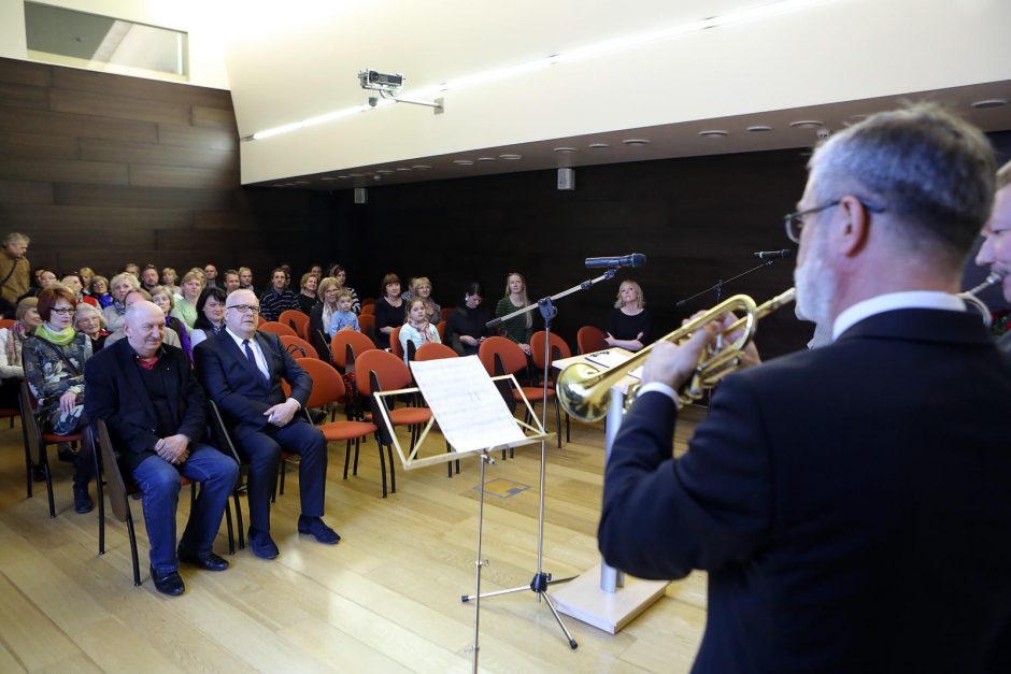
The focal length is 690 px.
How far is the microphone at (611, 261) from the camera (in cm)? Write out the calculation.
Opposite edges: (584, 264), (646, 259)
Physical size across the view ≈ 27.9 cm
Size in pixels = √((646 − 584)² + (264 − 259)²) = 62 px
Distance = focal length × physical size ÷ size in pixels = 690 × 27.9 ÷ 62 = 310.5 cm
